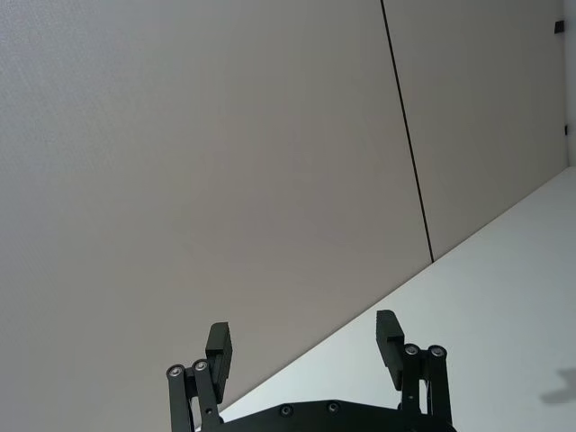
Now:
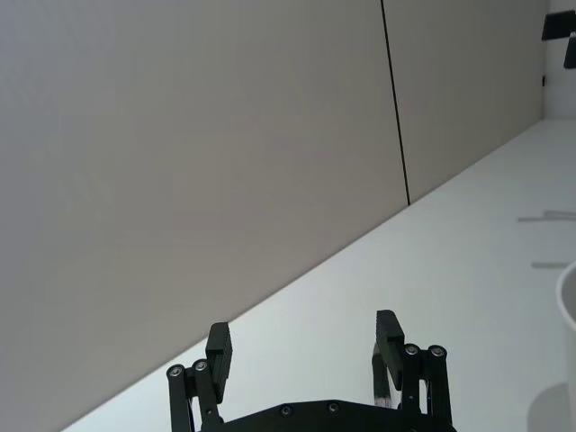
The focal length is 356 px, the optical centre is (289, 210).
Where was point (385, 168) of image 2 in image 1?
[405, 228]
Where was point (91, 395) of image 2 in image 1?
out of view
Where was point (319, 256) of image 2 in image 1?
[341, 320]
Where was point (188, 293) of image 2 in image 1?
hidden
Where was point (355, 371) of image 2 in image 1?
out of view
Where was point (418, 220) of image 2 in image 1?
[441, 280]
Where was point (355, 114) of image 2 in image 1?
[372, 178]
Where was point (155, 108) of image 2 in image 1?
[180, 189]
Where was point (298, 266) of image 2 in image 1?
[319, 331]
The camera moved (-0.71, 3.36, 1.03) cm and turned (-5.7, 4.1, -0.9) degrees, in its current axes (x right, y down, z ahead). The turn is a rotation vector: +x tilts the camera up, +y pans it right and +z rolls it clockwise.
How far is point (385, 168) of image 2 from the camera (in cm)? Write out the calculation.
In image 1: (405, 228)
Lens distortion: small
Corrected for the turn = (405, 228) rotated by (5.7, -4.1, 0.9) degrees = (377, 194)
Shift in y = 194 − 168 = 26 px
Pixels from centre = 194 − 210 = -16 px
Depth = (focal length × move down − pixels from centre × move ahead) ÷ shift = (356 × 3.36 − (-16) × 1.03) ÷ 26 = (1196.16 − (-16.48)) ÷ 26 = 1212.64 ÷ 26 = 46.6 cm
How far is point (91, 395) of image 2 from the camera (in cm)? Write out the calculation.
In image 1: out of view, so can't triangulate
Estimated depth ≈ 31.5 cm
